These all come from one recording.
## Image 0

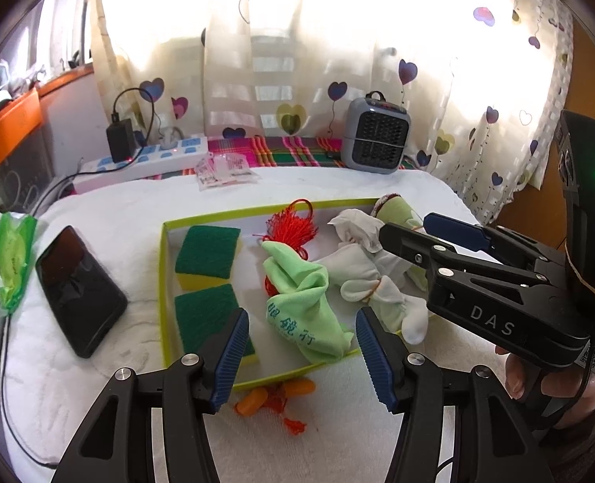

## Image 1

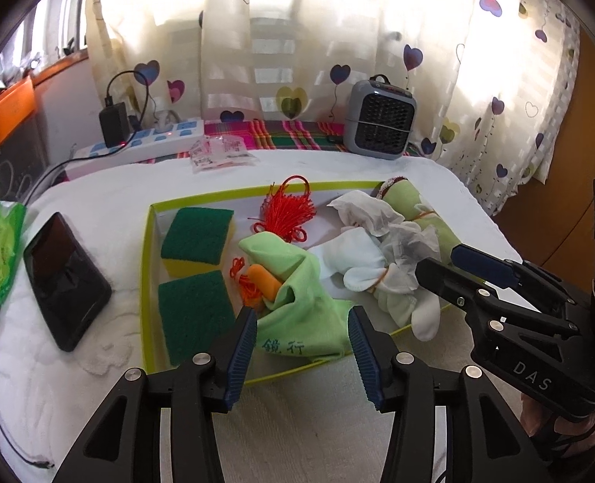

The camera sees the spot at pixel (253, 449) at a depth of ten centimetres.
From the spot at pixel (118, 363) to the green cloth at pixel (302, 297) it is fourteen centimetres.
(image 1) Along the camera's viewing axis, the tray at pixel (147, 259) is fourteen centimetres out.
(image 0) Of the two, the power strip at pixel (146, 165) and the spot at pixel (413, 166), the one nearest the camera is the power strip at pixel (146, 165).
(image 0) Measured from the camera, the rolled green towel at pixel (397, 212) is twenty-four centimetres away.
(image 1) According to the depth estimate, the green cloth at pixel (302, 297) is twelve centimetres from the camera.
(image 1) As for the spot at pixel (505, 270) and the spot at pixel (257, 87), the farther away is the spot at pixel (257, 87).
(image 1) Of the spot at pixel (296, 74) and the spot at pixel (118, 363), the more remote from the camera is the spot at pixel (296, 74).
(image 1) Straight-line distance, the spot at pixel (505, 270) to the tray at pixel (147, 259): twenty-five centimetres.
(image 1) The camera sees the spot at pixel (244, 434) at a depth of eleven centimetres.
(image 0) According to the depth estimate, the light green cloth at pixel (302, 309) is fourteen centimetres from the camera.
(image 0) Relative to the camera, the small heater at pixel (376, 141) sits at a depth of thirty-six centimetres.
